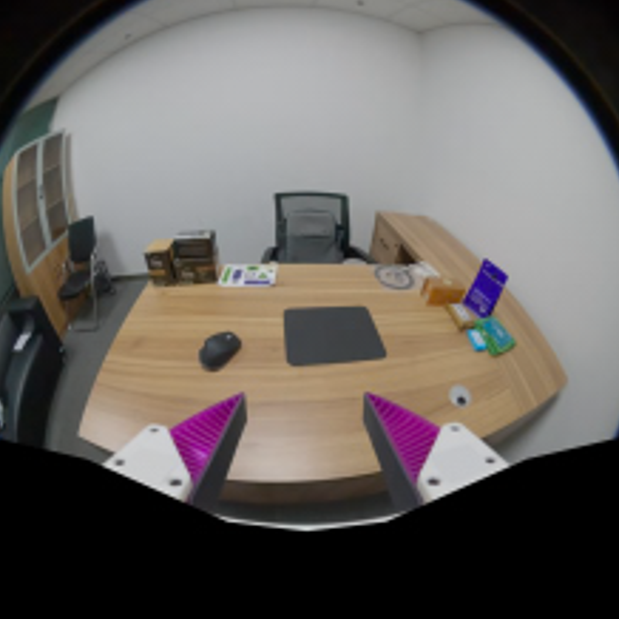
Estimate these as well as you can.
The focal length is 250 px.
- What's the camera depth reading for the surface at (134, 234) in cm?
- around 178.9 centimetres
- Give the pixel coordinates of a black office chair. Don't guess: give absent if it isn't shown.
- (313, 225)
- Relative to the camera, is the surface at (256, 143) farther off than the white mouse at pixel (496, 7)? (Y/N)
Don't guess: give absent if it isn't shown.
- absent
- I'd like the distance from the camera to the large curved wooden desk at pixel (302, 373). [cm]
Don't guess: give absent if it isn't shown.
- around 56.1 centimetres
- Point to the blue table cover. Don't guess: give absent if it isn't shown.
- absent
- Say the depth of the surface at (217, 208). [cm]
- around 179.5 centimetres
- Locate the black mouse with one point. Don't guess: give absent if it isn't shown.
- (220, 347)
